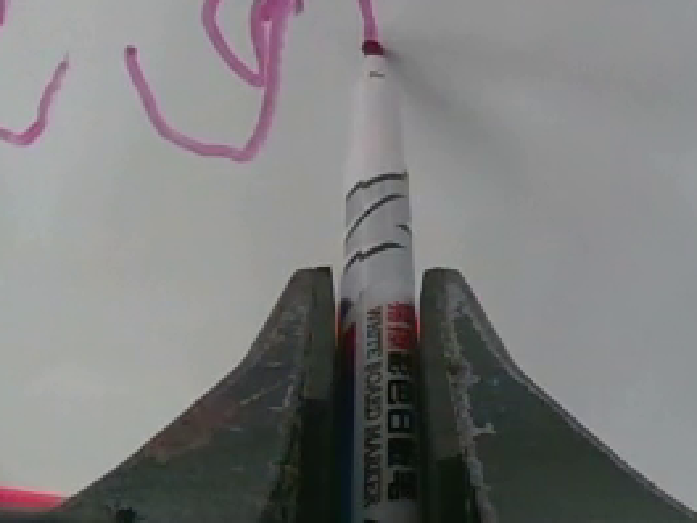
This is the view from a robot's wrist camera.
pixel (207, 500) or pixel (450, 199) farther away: pixel (450, 199)
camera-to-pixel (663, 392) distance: 234 mm
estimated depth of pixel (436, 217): 218 mm
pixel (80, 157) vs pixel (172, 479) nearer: pixel (172, 479)
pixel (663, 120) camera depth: 190 mm
